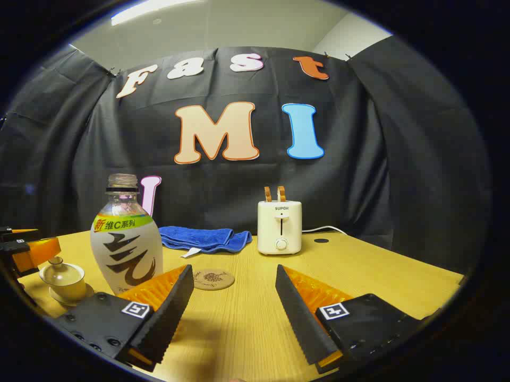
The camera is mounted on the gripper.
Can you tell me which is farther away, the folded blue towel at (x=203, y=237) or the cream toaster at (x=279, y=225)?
folded blue towel

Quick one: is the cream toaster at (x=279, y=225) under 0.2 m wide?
Yes

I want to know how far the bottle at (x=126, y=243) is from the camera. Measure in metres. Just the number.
0.092

